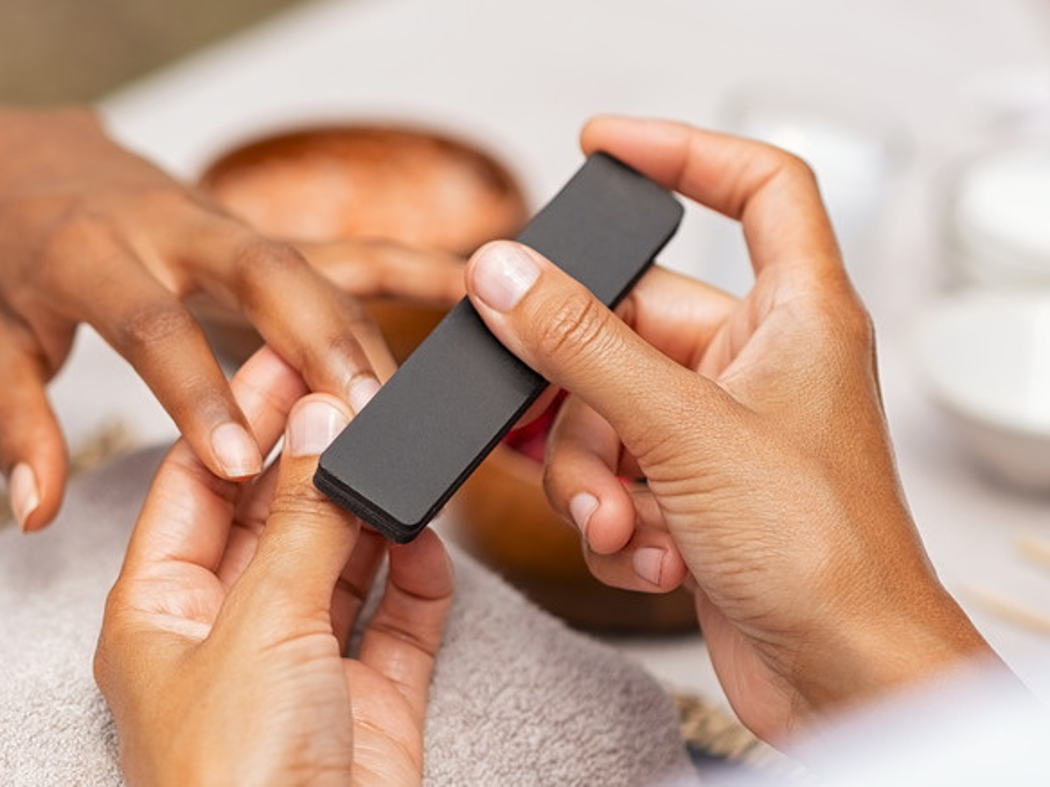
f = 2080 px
Of the two, the wooden bowl at 364,205 and the black nail file, which one is farther back?
A: the wooden bowl B: the black nail file
A
The black nail file — how long is it?
A: 4.6 centimetres B: 9.3 centimetres
B
Let's figure out how wide the black nail file is.
A: 2.4 centimetres B: 4.3 centimetres
A
Quick check: width of the wooden bowl at 364,205?
A: 4.9 centimetres B: 10.3 centimetres
B
